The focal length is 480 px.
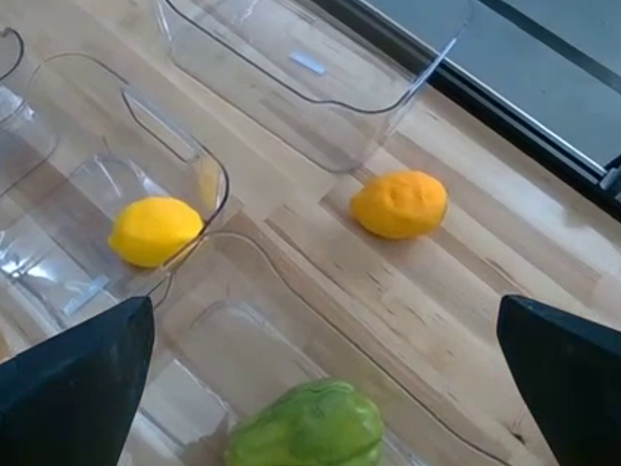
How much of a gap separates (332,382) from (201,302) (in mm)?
125

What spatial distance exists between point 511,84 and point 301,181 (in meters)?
1.500

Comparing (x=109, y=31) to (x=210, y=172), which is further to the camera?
(x=109, y=31)

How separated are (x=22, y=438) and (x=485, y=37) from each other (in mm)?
1957

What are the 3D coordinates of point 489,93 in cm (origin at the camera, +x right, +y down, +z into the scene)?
(17.8, -13.9, 48.5)

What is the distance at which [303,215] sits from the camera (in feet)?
1.382

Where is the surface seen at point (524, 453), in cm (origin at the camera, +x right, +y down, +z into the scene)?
(16.3, 16.7, 36.7)

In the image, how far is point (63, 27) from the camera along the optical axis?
471mm

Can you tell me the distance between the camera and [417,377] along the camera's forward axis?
1.244 ft

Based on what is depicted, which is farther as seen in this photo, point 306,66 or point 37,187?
point 306,66

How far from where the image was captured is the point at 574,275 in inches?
17.01

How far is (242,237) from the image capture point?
40.7cm

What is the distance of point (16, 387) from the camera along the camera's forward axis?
6.4 centimetres

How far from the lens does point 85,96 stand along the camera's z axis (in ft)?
1.449

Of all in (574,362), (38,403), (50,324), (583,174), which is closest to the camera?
(38,403)

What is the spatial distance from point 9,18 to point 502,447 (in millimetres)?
597

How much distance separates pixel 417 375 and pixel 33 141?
38.7 centimetres

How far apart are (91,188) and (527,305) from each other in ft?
1.272

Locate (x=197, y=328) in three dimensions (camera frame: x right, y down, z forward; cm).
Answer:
(-8.9, 7.5, 37.1)

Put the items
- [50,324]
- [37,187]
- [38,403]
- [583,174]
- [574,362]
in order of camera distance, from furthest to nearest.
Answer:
[583,174]
[37,187]
[50,324]
[574,362]
[38,403]

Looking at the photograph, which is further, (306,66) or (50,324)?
(306,66)

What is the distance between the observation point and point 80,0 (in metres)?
0.487

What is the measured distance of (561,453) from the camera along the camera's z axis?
0.295 feet
